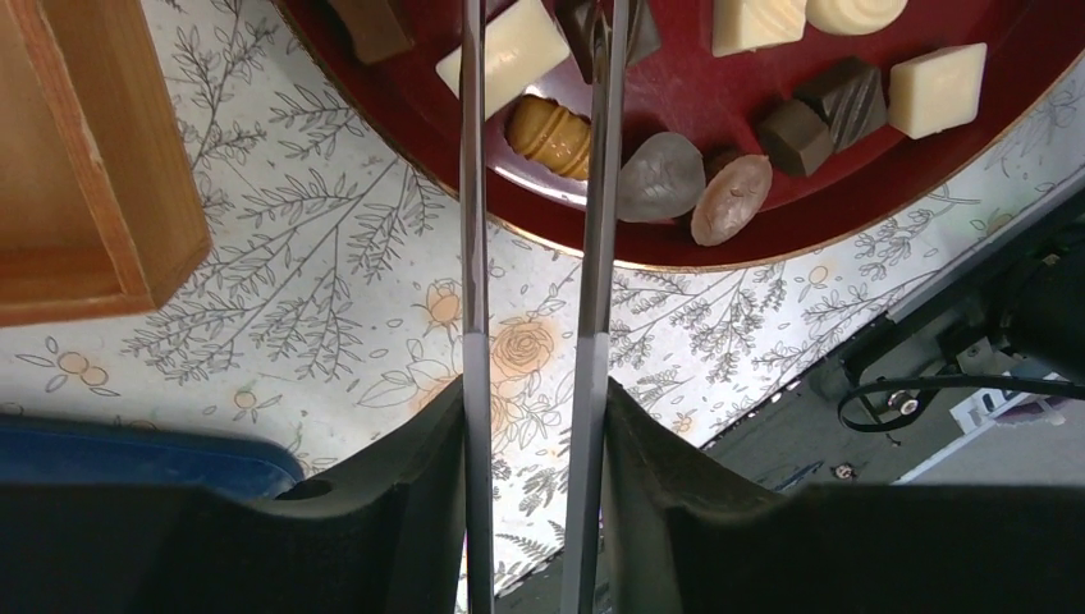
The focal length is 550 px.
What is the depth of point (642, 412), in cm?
11.3
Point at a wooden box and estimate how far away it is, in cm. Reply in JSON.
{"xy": [102, 224], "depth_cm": 13.6}
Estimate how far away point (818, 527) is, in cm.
3.6
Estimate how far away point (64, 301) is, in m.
0.14
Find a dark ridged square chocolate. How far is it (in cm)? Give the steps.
Position in the image: (842, 92)
Endpoints: (829, 71), (868, 134)
Size in the image = √((868 − 829)² + (134 − 71)²) = 74 px
Actual size ≈ 2.7 cm
Depth = focal length × actual size / size in the image = 550 × 2.7 / 74 = 20.1 cm
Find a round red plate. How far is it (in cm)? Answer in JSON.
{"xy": [699, 95], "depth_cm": 19.4}
